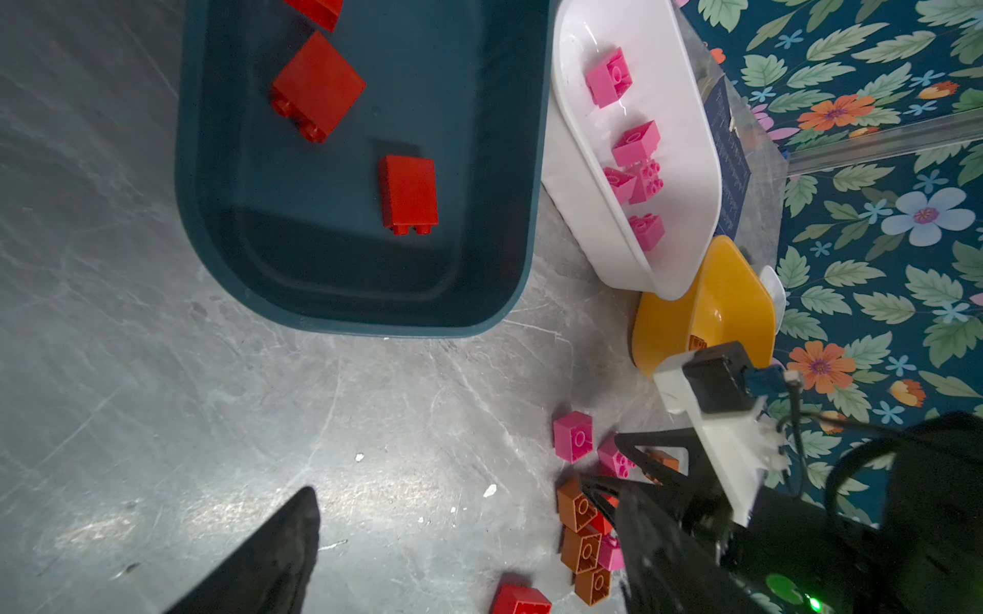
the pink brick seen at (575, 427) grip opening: 3.6 cm
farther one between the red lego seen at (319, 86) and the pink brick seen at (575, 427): the pink brick
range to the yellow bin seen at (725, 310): 48.4 cm
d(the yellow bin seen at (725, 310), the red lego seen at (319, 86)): 54.1 cm
